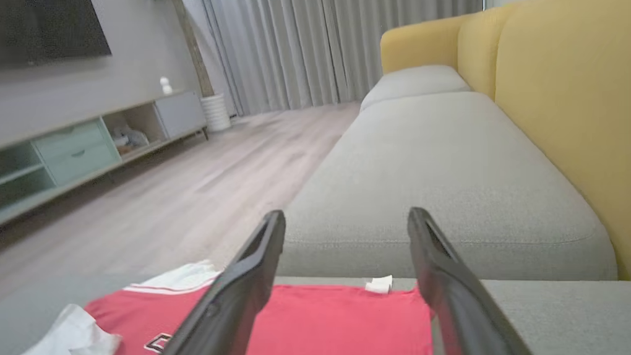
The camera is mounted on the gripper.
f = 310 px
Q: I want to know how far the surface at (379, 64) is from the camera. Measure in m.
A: 3.326 m or so.
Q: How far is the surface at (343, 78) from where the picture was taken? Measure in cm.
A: I'd estimate 350.2 cm.
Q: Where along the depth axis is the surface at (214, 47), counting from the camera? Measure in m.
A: Looks like 3.799 m.
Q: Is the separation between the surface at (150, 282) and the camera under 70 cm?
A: yes
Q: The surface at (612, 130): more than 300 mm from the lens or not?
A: yes
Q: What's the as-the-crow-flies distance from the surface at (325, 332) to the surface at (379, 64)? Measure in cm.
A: About 341.0 cm.
